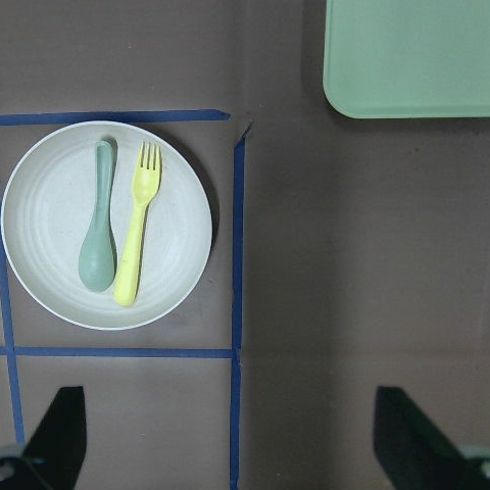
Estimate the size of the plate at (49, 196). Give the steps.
Actual span ≈ 20.2 cm
Opposite edges: (1, 225), (211, 225)
Span in the image = 211 - 1 = 210 px
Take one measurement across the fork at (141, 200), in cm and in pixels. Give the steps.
Actual span ≈ 16.0 cm
Opposite edges: (121, 304), (153, 144)
Span in the image = √((153 - 121)² + (304 - 144)²) = 163 px
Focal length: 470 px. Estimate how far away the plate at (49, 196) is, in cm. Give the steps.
Depth = focal length × actual span / span in the image = 470 × 20.2 / 210 = 45.2 cm
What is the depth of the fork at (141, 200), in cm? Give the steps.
Depth = focal length × actual span / span in the image = 470 × 16.0 / 163 = 46.1 cm
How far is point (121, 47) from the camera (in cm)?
43.3
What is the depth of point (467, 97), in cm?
41.7
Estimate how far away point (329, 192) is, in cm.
44.7
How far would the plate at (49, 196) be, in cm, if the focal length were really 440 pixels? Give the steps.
Depth = focal length × actual span / span in the image = 440 × 20.2 / 210 = 42.3 cm
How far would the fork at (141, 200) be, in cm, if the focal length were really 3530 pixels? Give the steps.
Depth = focal length × actual span / span in the image = 3530 × 16.0 / 163 = 346.5 cm
